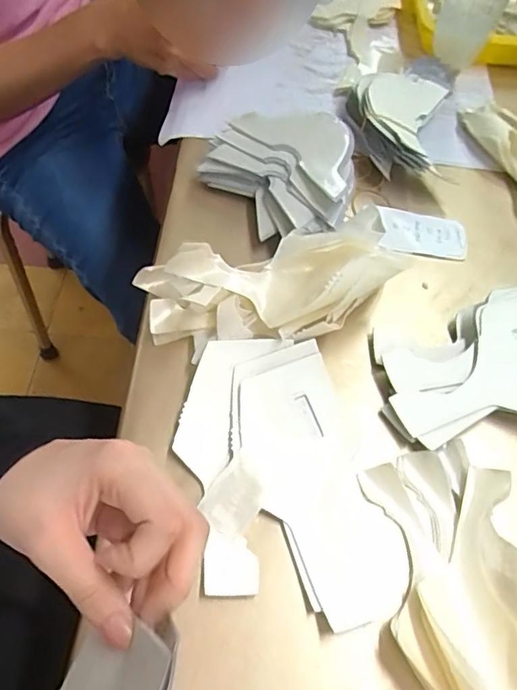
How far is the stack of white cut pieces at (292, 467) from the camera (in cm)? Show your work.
Endpoints: (217, 341), (346, 631)
Real span ≈ 22.2 cm
Span in pixels = √((346 - 217)² + (631 - 341)²) = 317 px
Focal length ≈ 530 px
Distance from the camera = focal length × real span / span in pixels = 530 × 22.2 / 317 = 37.1 cm
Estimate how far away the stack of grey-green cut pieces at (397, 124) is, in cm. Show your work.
Endpoints: (388, 72), (388, 177)
Real span ≈ 10.7 cm
Span in pixels = 177 - 72 = 105 px
Distance from the camera = focal length × real span / span in pixels = 530 × 10.7 / 105 = 54.0 cm
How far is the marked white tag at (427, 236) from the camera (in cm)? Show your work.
Endpoints: (381, 227), (466, 244)
Real span ≈ 8.3 cm
Span in pixels = √((466 - 381)² + (244 - 227)²) = 87 px
Distance from the camera = focal length × real span / span in pixels = 530 × 8.3 / 87 = 50.6 cm
